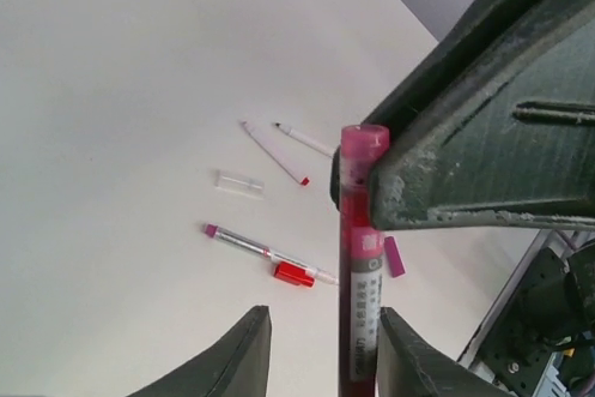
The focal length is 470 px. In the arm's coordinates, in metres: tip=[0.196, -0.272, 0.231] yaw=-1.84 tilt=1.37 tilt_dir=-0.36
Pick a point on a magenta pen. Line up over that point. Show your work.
Magenta pen: at (358, 332)
Going straight down, the gripper lands at: (318, 318)
Error right in the image ≈ -0.007 m (measured parallel to the ground, though from here the point appears right of the landing spot)
Error up in the image ≈ -0.016 m
Image right, in the arm's axes = (cos(yaw), sin(yaw)) = (cos(-1.84), sin(-1.84)) = (-0.266, -0.964)
Image up, in the arm's axes = (-sin(yaw), cos(yaw)) = (0.964, -0.266)
Move = error right · image right + error up · image up = -0.007 · (-0.266, -0.964) + (-0.016) · (0.964, -0.266) = (-0.014, 0.011) m
Target = tip + move = (0.196, -0.272) + (-0.014, 0.011) = (0.182, -0.261) m
Length of the move = √((-0.014)² + 0.011²) = 0.018 m
Already lined up (within 0.02 m)? 0.018 < 0.02, so yes
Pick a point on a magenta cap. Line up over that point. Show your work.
Magenta cap: at (394, 258)
Going straight down, the gripper lands at: (318, 318)
Error right in the image ≈ 0.180 m
Error up in the image ≈ 0.161 m
Image right, in the arm's axes = (cos(yaw), sin(yaw)) = (cos(-1.84), sin(-1.84)) = (-0.266, -0.964)
Image up, in the arm's axes = (-sin(yaw), cos(yaw)) = (0.964, -0.266)
Move = error right · image right + error up · image up = 0.180 · (-0.266, -0.964) + 0.161 · (0.964, -0.266) = (0.107, -0.216) m
Target = tip + move = (0.196, -0.272) + (0.107, -0.216) = (0.303, -0.488) m
Length of the move = √(0.107² + (-0.216)²) = 0.241 m
Already lined up (within 0.02 m)? 0.241 ≥ 0.02, so no
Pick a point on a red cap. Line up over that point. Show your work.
Red cap: at (295, 275)
Going straight down, the gripper lands at: (318, 318)
Error right in the image ≈ 0.074 m (measured parallel to the ground, though from here the point appears left of the landing spot)
Error up in the image ≈ 0.119 m
Image right, in the arm's axes = (cos(yaw), sin(yaw)) = (cos(-1.84), sin(-1.84)) = (-0.266, -0.964)
Image up, in the arm's axes = (-sin(yaw), cos(yaw)) = (0.964, -0.266)
Move = error right · image right + error up · image up = 0.074 · (-0.266, -0.964) + 0.119 · (0.964, -0.266) = (0.095, -0.103) m
Target = tip + move = (0.196, -0.272) + (0.095, -0.103) = (0.291, -0.375) m
Length of the move = √(0.095² + (-0.103)²) = 0.140 m
Already lined up (within 0.02 m)? 0.140 ≥ 0.02, so no
